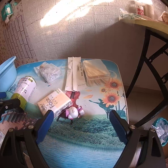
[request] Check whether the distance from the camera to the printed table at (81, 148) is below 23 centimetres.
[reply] yes
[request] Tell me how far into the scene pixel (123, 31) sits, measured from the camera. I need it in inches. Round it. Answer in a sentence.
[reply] In camera coordinates, pixel (123, 31) has a depth of 18 inches.
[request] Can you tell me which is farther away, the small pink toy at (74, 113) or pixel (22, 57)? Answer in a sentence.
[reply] As for the small pink toy at (74, 113) and pixel (22, 57), the farther away is pixel (22, 57).
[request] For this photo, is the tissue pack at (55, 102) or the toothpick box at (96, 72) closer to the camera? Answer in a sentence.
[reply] Comparing the tissue pack at (55, 102) with the toothpick box at (96, 72), the nearer to the camera is the tissue pack.
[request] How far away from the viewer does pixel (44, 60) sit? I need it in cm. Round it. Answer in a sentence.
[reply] Looking through the camera, pixel (44, 60) is about 80 centimetres away.
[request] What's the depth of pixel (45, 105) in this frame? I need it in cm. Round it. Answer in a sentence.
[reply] The z-distance from the camera to pixel (45, 105) is 14 centimetres.
